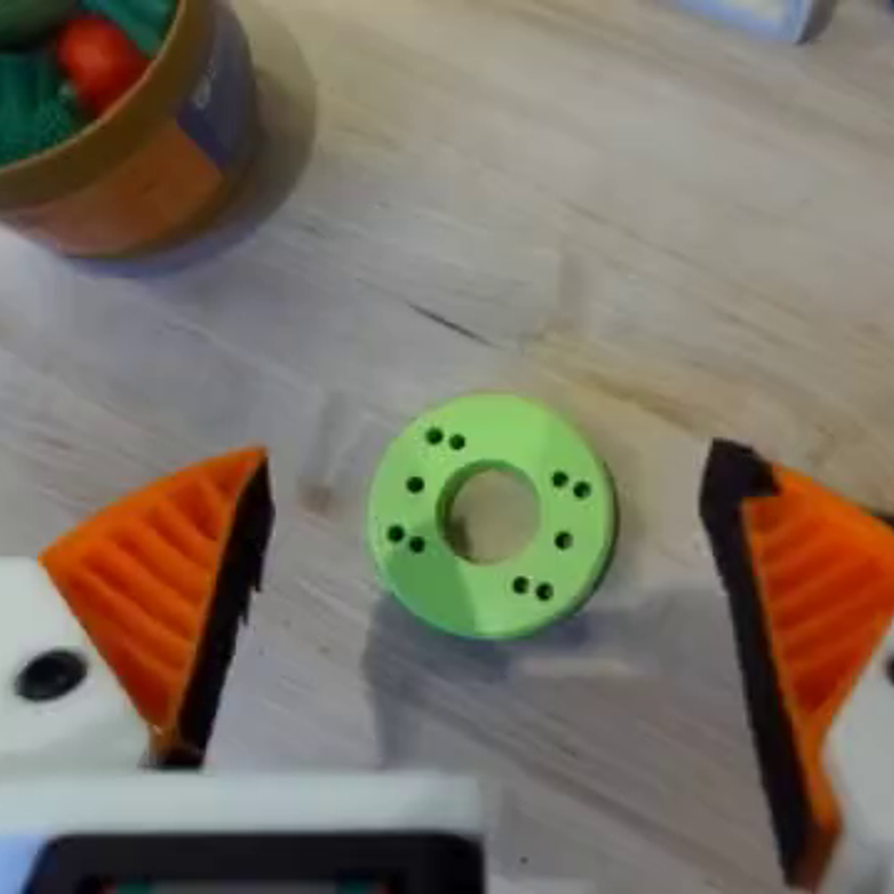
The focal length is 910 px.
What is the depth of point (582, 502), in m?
0.32
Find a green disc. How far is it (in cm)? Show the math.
Pixel: (500, 599)
Endpoints: (368, 516), (614, 516)
Apparent span = 614 - 368 = 246 px
Real span ~ 8.8 cm
Distance = focal length * real span / apparent span = 910 * 8.8 / 246 = 32.6 cm
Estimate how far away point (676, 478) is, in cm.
33.6
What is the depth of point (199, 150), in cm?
33.3
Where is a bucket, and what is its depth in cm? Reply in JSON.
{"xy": [125, 187], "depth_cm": 32.0}
